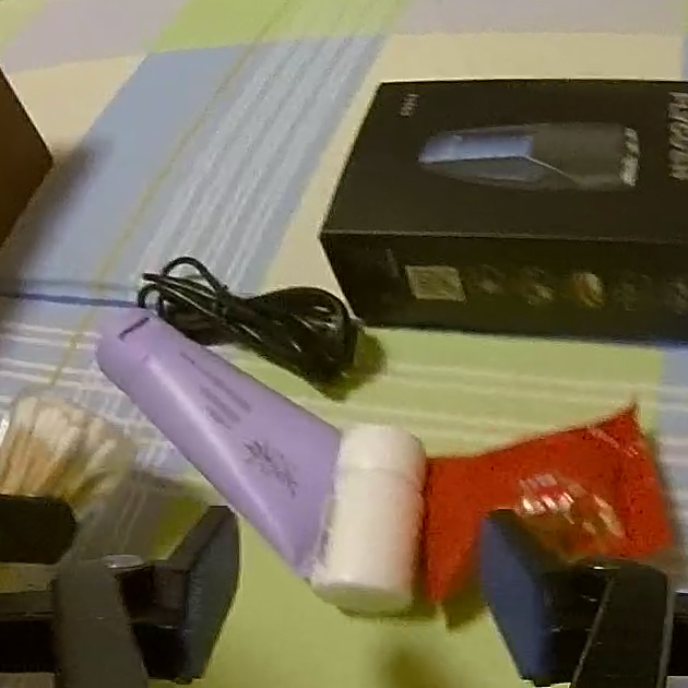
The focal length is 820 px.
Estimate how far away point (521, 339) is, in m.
0.265
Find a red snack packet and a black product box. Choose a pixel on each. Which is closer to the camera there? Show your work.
Red snack packet: at (585, 489), depth ≈ 19.6 cm
Black product box: at (488, 203), depth ≈ 24.1 cm
Depths: 19.6 < 24.1
Answer: red snack packet
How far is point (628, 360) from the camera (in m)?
0.248
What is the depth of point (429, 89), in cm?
28.2
